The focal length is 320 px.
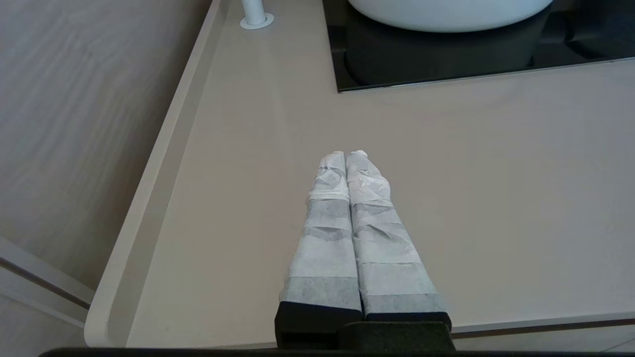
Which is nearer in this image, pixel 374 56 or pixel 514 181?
pixel 514 181

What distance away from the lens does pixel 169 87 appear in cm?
44.4

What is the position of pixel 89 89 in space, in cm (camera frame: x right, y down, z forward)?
(-22.1, -9.0, 30.8)

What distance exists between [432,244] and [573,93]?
255 millimetres

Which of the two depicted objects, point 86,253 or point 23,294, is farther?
point 86,253

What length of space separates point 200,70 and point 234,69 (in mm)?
45

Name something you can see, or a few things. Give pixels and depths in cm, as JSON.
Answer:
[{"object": "raised lip", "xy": [164, 163], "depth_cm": 32.3}]

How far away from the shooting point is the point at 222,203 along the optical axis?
12.21 inches

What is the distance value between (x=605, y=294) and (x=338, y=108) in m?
0.29

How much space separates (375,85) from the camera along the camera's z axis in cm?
39.3

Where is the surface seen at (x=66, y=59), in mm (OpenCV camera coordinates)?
(-225, -110, 287)

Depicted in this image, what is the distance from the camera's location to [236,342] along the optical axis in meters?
0.23

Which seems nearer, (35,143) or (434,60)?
(35,143)

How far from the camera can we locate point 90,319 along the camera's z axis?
0.746 ft

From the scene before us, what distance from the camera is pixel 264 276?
26.1 centimetres

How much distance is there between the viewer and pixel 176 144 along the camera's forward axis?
35.0 cm

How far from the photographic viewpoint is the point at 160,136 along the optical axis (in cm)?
34.3

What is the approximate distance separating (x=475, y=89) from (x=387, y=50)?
129 millimetres
